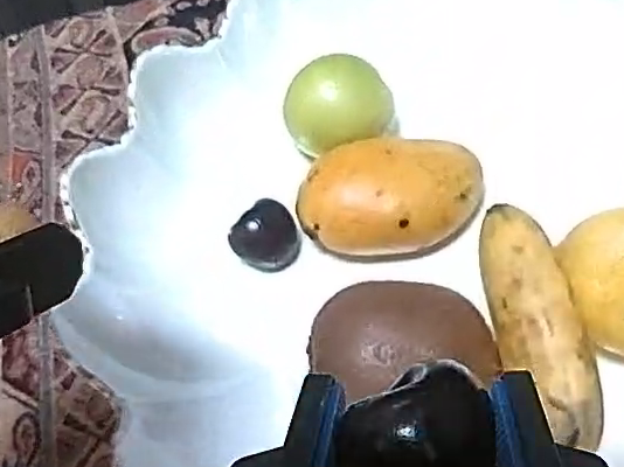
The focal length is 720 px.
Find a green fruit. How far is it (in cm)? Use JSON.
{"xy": [335, 99], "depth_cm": 29.4}
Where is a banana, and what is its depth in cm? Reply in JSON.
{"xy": [531, 305], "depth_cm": 22.5}
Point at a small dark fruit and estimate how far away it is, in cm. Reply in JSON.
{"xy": [414, 447], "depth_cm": 10.6}
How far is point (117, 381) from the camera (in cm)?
21.4
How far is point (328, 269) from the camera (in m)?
0.293
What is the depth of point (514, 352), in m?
0.224
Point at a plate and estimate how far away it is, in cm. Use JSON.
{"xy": [582, 93], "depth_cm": 31.3}
